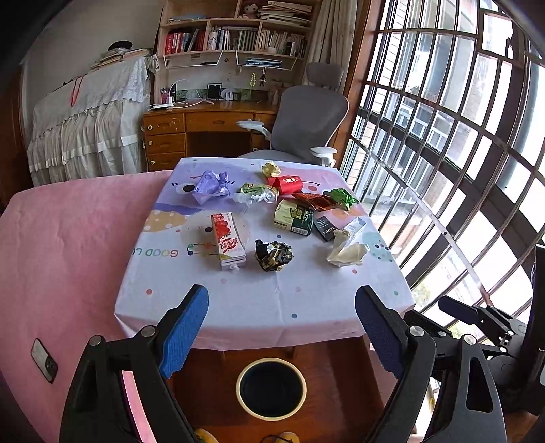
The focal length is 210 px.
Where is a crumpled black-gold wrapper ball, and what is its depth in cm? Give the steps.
Position in the image: (273, 256)
Opposite edges: (254, 255), (293, 256)
Span in the image = sqrt((293 - 254)^2 + (256 - 255)^2) = 39 px
Physical span ≈ 7.8 cm
Depth = focal length * physical span / span in the image = 210 * 7.8 / 39 = 42.0 cm
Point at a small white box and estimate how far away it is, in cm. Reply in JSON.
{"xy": [354, 226], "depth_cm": 54.3}
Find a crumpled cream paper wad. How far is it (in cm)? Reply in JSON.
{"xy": [346, 249], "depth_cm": 45.3}
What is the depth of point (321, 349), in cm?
91.1
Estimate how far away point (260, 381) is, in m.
0.696
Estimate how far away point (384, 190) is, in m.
0.976
